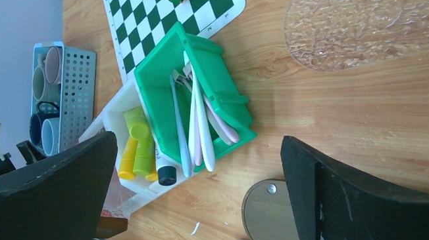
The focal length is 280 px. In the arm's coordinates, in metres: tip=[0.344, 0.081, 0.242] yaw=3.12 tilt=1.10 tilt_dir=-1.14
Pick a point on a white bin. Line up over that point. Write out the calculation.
White bin: at (105, 120)
Going straight down, the gripper lands at: (336, 127)
Error right in the image ≈ -0.375 m
Error up in the image ≈ 0.007 m
Image right, in the arm's axes = (cos(yaw), sin(yaw)) = (cos(3.12), sin(3.12)) = (-1.000, 0.022)
Image up, in the arm's axes = (-sin(yaw), cos(yaw)) = (-0.022, -1.000)
Move = error right * image right + error up * image up = -0.375 * (-1.000, 0.022) + 0.007 * (-0.022, -1.000) = (0.375, -0.015) m
Target = tip + move = (0.344, 0.081) + (0.375, -0.015) = (0.719, 0.066) m
Distance to move = sqrt(0.375^2 + (-0.015)^2) = 0.375 m
Already lined up (within 0.02 m)? 0.375 >= 0.02, so no
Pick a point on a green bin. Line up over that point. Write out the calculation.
Green bin: at (223, 89)
Going straight down, the gripper lands at: (336, 127)
Error right in the image ≈ -0.123 m
Error up in the image ≈ 0.048 m
Image right, in the arm's axes = (cos(yaw), sin(yaw)) = (cos(3.12), sin(3.12)) = (-1.000, 0.022)
Image up, in the arm's axes = (-sin(yaw), cos(yaw)) = (-0.022, -1.000)
Move = error right * image right + error up * image up = -0.123 * (-1.000, 0.022) + 0.048 * (-0.022, -1.000) = (0.122, -0.051) m
Target = tip + move = (0.344, 0.081) + (0.122, -0.051) = (0.466, 0.030) m
Distance to move = sqrt(0.122^2 + (-0.051)^2) = 0.132 m
Already lined up (within 0.02 m)? 0.132 >= 0.02, so no
